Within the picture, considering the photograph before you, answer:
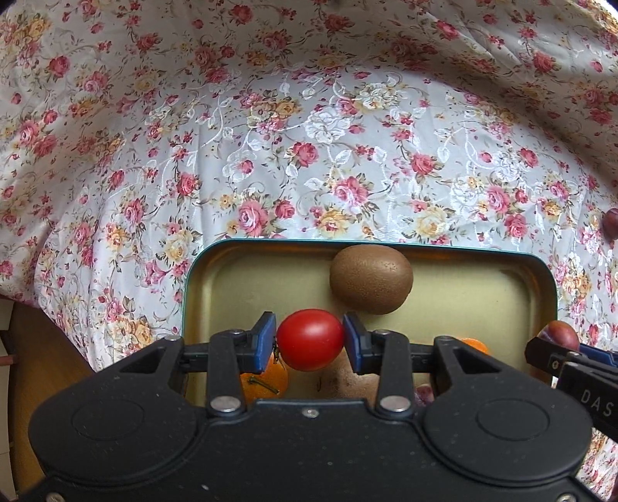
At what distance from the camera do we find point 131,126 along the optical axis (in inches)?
11.27

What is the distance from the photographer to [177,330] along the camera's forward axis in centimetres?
23.1

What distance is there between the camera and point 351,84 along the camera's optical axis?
270mm

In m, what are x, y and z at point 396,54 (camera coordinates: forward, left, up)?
(0.271, -0.100, 0.232)

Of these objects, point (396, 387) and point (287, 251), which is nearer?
point (396, 387)

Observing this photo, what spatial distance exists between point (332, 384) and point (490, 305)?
15.4cm

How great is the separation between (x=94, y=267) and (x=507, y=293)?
40.6 centimetres

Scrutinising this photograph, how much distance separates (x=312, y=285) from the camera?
23.0 cm

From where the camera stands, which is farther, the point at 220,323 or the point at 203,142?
the point at 203,142

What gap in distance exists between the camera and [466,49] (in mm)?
210

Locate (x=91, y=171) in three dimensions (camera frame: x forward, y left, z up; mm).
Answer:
(277, 281, 102)

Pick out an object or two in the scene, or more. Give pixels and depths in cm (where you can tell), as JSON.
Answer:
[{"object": "orange", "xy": [265, 380]}, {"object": "brown kiwi", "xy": [370, 278], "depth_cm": 18.4}, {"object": "wooden floor", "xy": [42, 370]}, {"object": "red tomato", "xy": [309, 340], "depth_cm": 12.9}, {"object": "teal-rimmed gold tin", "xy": [247, 278], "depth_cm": 23.4}]

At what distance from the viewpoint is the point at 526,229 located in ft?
0.739

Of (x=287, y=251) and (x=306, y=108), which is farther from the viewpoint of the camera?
(x=306, y=108)

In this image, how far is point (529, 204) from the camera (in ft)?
0.751

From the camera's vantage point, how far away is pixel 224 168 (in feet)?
0.846

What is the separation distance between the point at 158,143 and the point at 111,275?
152 millimetres

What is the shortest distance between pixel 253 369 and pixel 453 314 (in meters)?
0.183
